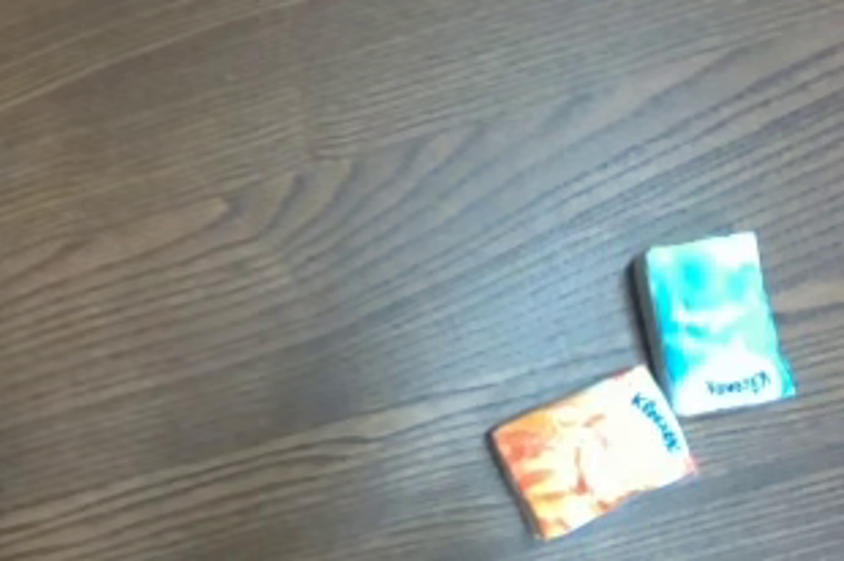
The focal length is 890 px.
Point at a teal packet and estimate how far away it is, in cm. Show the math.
Position in the image: (722, 369)
Endpoints: (695, 244), (731, 407)
Span in pixels = √((731 − 695)² + (407 − 244)²) = 167 px
Actual span ≈ 7.1 cm
Depth = focal length × actual span ÷ span in pixels = 890 × 7.1 ÷ 167 = 37.8 cm
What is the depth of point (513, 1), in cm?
44.4
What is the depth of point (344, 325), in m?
0.424
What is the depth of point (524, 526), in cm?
40.1
